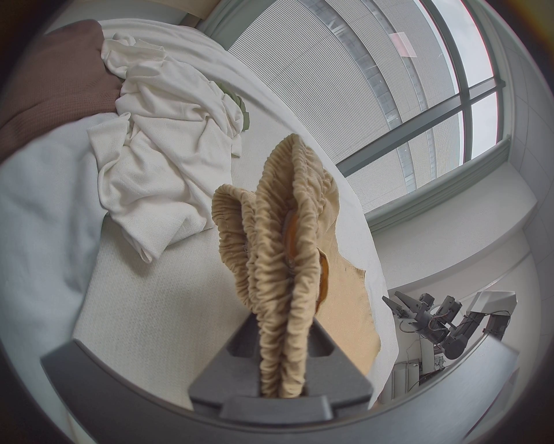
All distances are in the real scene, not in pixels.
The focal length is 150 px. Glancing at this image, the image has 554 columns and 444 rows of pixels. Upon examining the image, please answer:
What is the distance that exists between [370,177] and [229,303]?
162.4cm

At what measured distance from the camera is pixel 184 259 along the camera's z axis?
0.359ft

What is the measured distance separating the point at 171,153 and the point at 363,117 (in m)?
1.418

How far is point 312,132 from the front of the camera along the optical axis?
1.089m

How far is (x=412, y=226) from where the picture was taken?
1.463 metres

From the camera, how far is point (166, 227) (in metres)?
0.091

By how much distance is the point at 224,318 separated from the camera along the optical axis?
11.1 centimetres

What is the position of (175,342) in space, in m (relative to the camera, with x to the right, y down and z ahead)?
(-0.072, 0.086, 0.074)

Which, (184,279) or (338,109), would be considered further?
(338,109)

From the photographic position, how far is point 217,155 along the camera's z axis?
13.9cm

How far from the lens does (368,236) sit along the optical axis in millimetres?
903

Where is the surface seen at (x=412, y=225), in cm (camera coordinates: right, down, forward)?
(171.4, 3.9, 146.7)

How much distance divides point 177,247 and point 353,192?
1438 millimetres

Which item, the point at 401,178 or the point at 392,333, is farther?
the point at 401,178

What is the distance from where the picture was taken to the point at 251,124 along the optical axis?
11.44 inches

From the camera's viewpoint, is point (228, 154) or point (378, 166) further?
point (378, 166)

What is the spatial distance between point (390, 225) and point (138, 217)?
2.182 m

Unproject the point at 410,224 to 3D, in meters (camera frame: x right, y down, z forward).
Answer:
(1.695, 0.025, 1.495)

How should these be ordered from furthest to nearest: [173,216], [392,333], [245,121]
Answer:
1. [392,333]
2. [245,121]
3. [173,216]

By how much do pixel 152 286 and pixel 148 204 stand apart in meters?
0.059

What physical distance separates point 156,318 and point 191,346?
0.033m

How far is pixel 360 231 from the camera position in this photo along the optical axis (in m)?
0.718

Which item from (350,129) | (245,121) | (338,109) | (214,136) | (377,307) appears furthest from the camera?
(350,129)
